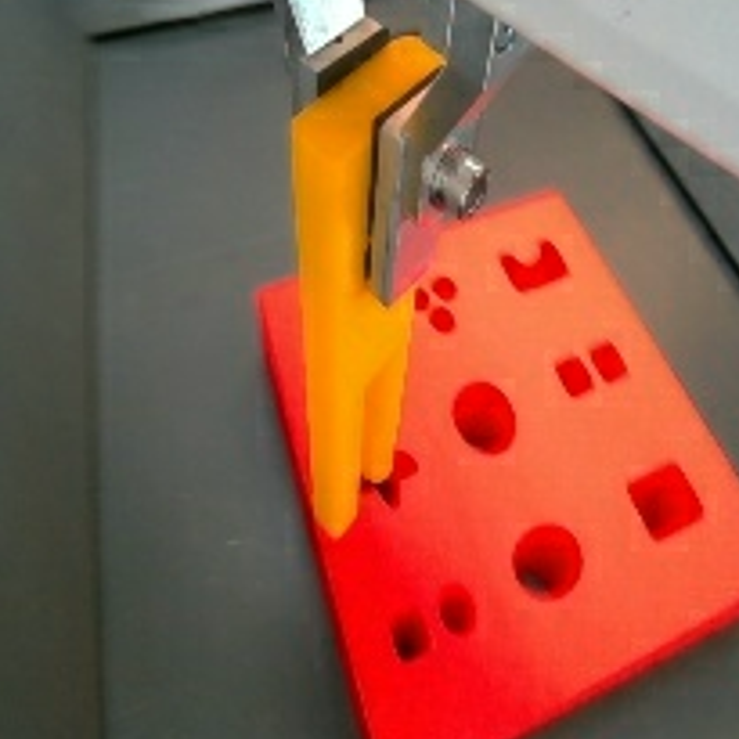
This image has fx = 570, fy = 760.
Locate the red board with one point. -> column 567, row 502
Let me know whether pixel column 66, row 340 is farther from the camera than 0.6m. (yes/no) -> no
